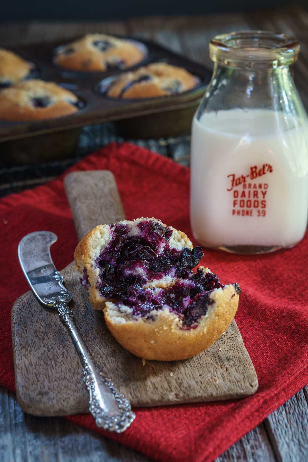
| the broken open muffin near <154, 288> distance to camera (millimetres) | 412 |
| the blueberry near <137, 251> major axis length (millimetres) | 19 |
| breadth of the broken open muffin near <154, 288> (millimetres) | 86 |
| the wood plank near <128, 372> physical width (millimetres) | 120 |
